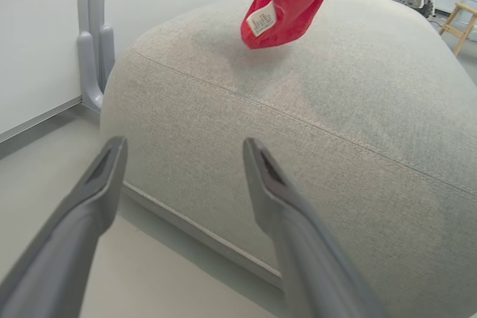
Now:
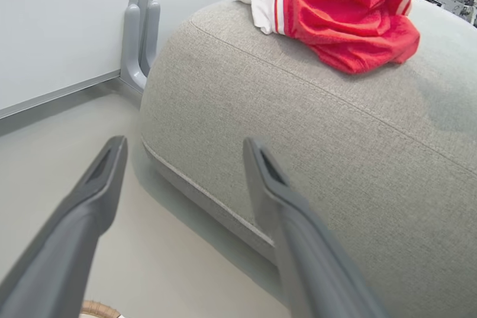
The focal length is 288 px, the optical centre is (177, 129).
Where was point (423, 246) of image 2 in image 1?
[367, 236]
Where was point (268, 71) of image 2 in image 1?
[207, 90]
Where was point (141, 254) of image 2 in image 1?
[117, 278]
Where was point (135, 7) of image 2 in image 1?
[87, 34]
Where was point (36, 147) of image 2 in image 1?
[4, 185]
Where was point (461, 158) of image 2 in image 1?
[388, 151]
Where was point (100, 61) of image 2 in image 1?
[59, 91]
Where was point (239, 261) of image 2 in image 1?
[216, 270]
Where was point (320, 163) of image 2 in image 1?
hidden
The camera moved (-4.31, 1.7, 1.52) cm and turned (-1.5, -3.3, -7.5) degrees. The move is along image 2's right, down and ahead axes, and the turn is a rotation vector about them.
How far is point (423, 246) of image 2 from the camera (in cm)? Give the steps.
Match in image 1: (367, 236)
Lens distortion: too large to triangulate
Depth by eye ~ 28.2 cm
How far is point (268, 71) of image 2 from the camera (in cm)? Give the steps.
Match in image 1: (207, 90)
Lens distortion: small
Corrected for the turn = (207, 90) rotated by (1.5, 3.3, 7.5) degrees = (229, 87)
Disparity in x = 229 - 268 = -39 px
Pixels from centre = 229 - 177 = 52 px
Depth = (focal length * move right - pixels from centre * move ahead) / disparity = (288 * (-4.31) - 52 * 1.52) / (-39) = (-1241.28 - 79.04) / (-39) = -1320.32 / (-39) = 33.9 cm
